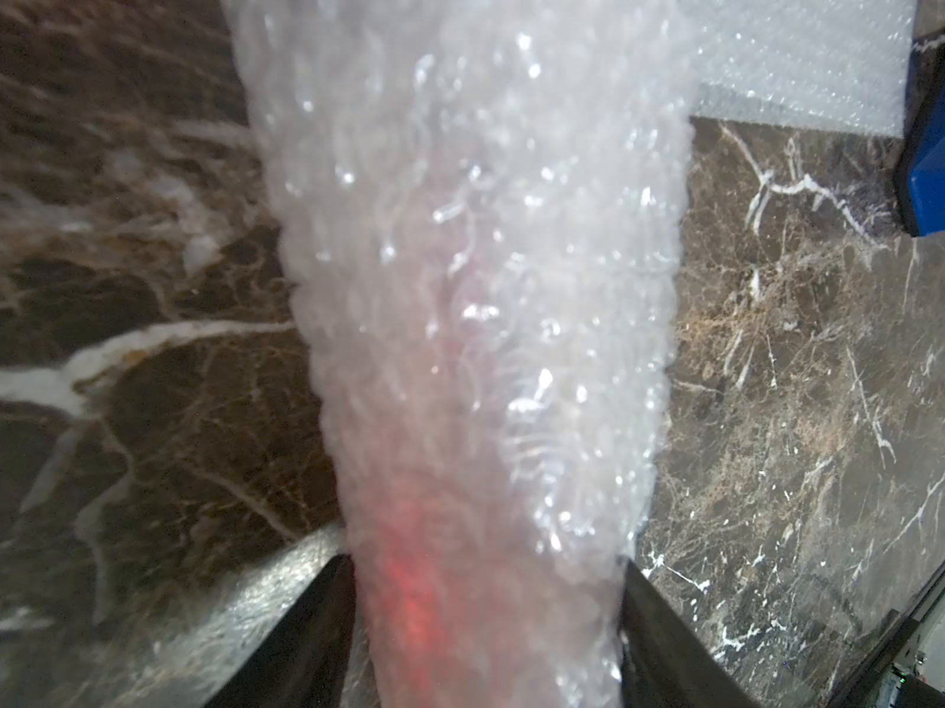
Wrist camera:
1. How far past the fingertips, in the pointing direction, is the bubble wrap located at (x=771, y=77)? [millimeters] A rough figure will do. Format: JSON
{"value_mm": 151}
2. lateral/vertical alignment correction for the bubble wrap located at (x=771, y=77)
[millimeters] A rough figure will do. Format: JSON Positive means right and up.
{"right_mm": 134, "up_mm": 112}
